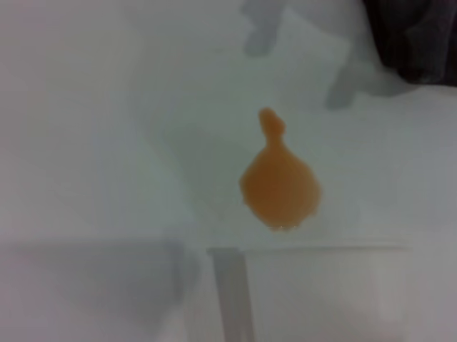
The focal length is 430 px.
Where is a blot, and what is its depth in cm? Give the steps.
Position in the image: (280, 187)
Edge pixels: (241, 189), (297, 157)
Apparent size = √((297 - 241)² + (189 - 157)²) = 64 px
Actual size ≈ 3.7 cm
Depth = focal length × actual size / apparent size = 430 × 3.7 / 64 = 24.9 cm
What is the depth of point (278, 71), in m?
0.261
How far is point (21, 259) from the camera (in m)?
0.206
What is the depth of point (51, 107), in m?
0.233
